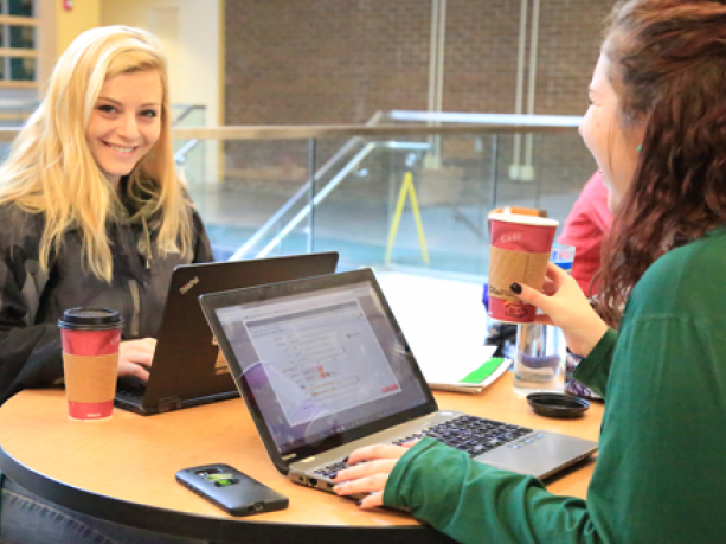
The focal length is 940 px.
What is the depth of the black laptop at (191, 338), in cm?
148.8
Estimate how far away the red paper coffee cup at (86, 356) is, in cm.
140.7
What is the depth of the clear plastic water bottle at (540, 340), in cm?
170.2
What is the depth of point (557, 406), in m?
1.535
